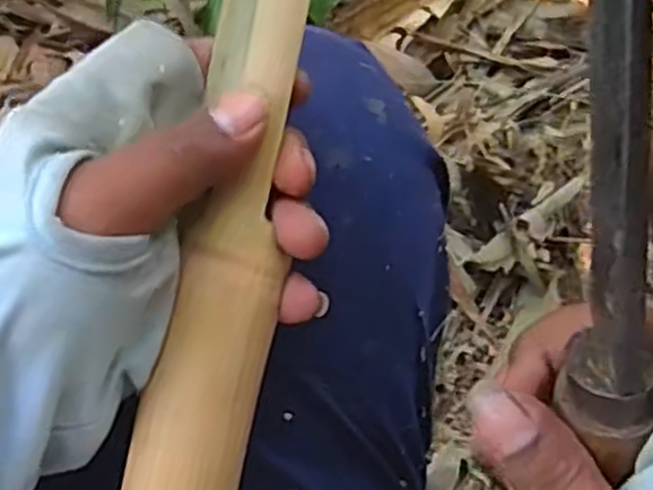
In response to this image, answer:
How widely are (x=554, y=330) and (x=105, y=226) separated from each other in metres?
0.13

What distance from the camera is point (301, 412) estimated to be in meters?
0.30

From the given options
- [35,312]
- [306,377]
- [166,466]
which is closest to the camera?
[35,312]

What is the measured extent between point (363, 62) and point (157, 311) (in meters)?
0.15

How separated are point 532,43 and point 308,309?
31.92 inches

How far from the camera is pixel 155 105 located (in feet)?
0.81

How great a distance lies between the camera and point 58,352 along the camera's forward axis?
0.22m

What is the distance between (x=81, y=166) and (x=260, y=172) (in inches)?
2.08

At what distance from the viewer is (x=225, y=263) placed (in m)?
0.24

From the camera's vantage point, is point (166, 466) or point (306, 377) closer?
point (166, 466)

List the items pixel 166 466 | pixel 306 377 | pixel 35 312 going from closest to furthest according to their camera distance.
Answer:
pixel 35 312
pixel 166 466
pixel 306 377

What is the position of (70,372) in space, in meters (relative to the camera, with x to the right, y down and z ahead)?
(-0.071, 0.035, 0.225)

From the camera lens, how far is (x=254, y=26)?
244 millimetres

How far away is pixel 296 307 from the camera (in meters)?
0.25

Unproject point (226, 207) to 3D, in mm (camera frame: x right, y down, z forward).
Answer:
(-30, -12, 244)

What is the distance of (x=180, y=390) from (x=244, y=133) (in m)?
0.08

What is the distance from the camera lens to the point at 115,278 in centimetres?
21.6

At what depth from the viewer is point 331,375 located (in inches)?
11.83

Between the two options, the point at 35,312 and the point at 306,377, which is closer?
the point at 35,312

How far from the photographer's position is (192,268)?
245mm

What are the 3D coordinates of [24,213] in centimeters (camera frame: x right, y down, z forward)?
(-7.9, -0.8, 21.1)

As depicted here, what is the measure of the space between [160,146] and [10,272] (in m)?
0.05
